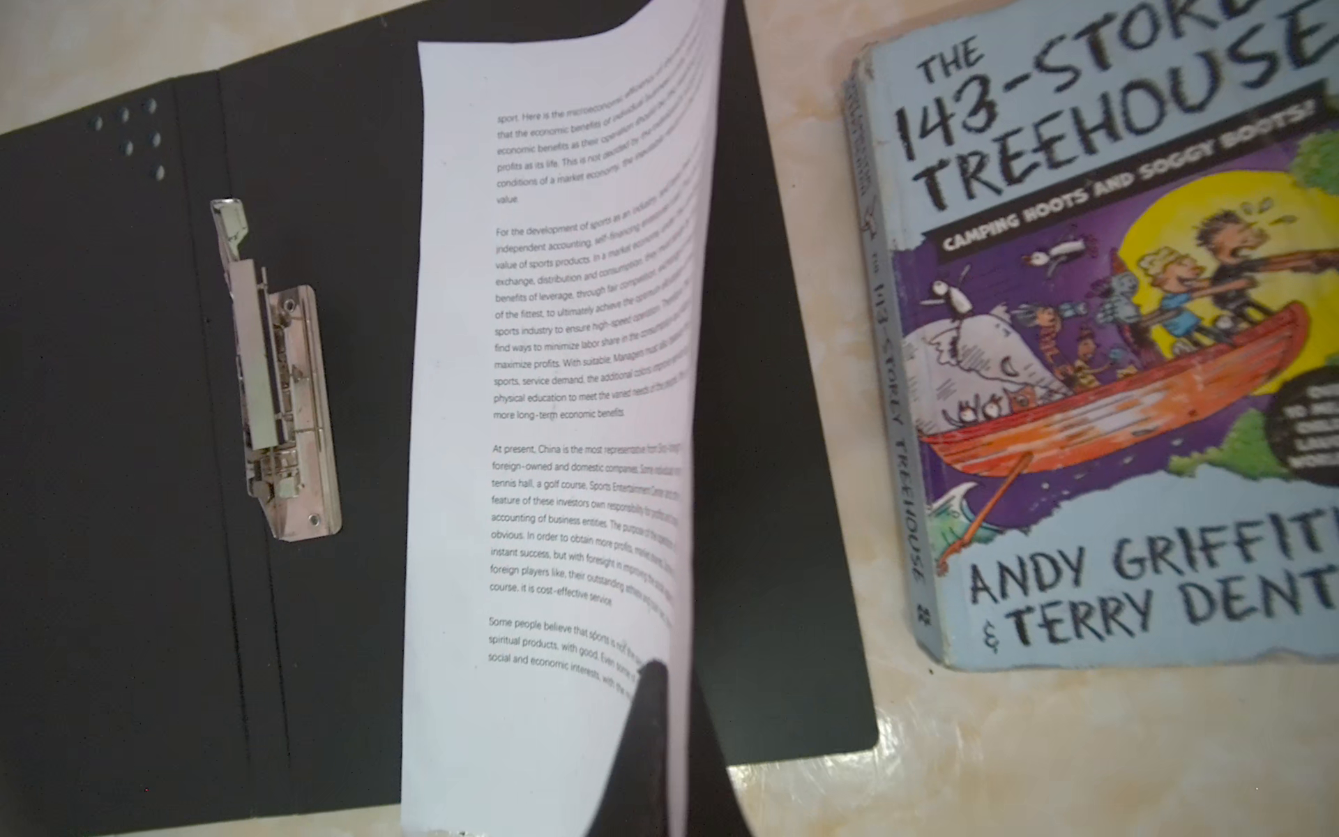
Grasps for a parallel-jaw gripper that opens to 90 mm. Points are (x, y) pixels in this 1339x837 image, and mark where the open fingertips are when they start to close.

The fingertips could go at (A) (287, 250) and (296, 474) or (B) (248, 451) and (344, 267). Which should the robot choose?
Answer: A

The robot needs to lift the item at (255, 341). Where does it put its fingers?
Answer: [[277, 262], [313, 461]]

